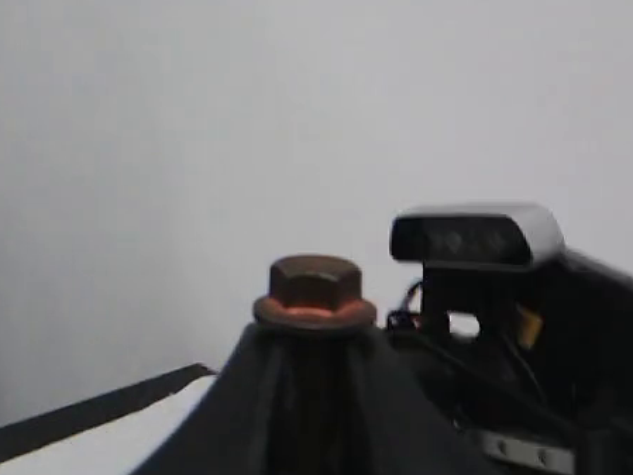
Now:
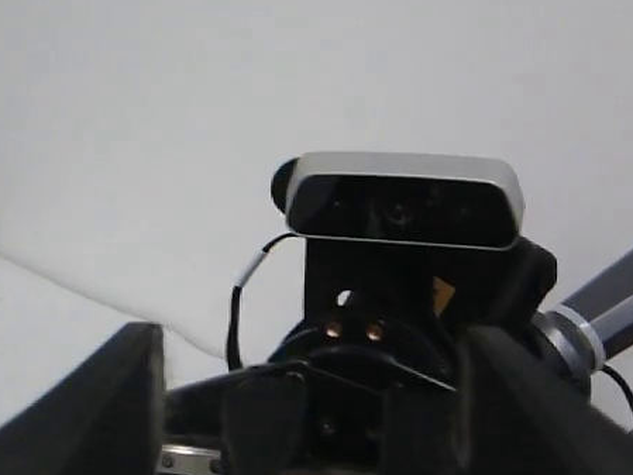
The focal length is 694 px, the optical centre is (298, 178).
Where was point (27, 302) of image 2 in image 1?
hidden
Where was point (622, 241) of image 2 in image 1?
out of view
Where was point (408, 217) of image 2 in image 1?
moved
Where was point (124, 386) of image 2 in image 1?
on the gripper
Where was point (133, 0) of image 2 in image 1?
[345, 139]
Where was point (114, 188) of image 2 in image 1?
hidden
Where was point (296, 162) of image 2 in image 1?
moved
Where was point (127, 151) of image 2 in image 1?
hidden
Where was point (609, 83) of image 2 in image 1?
out of view
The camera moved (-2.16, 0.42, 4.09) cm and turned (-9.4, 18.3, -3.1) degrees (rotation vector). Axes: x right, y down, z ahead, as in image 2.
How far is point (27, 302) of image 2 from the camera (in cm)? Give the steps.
In image 1: hidden, so can't triangulate
Depth ≈ 79.1 cm
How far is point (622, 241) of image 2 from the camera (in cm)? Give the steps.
In image 1: out of view, so can't triangulate
Depth ≈ 62.6 cm
